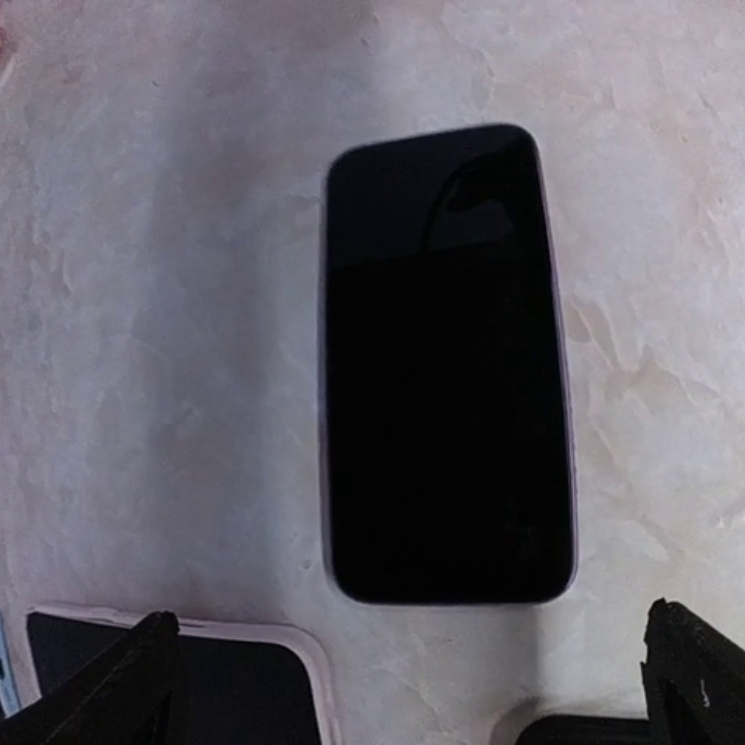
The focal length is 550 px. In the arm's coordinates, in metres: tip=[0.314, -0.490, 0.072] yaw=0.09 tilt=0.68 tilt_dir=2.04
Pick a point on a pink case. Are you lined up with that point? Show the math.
Pink case: pixel (253, 683)
Going straight down, the gripper lands at: (467, 587)
Gap right in the image ≈ -0.069 m
Gap up in the image ≈ -0.037 m
Image right, in the arm's axes = (cos(yaw), sin(yaw)) = (cos(0.09), sin(0.09)) = (0.996, 0.090)
Image up, in the arm's axes = (-sin(yaw), cos(yaw)) = (-0.090, 0.996)
Move = gap right × image right + gap up × image up = -0.069 × (0.996, 0.090) + (-0.037) × (-0.090, 0.996) = (-0.065, -0.043) m
New position = tip + move = (0.314, -0.490) + (-0.065, -0.043) = (0.249, -0.533) m
Distance to move = √((-0.065)² + (-0.043)²) = 0.078 m
Lined up (within 0.02 m)? 0.078 ≥ 0.02, so no
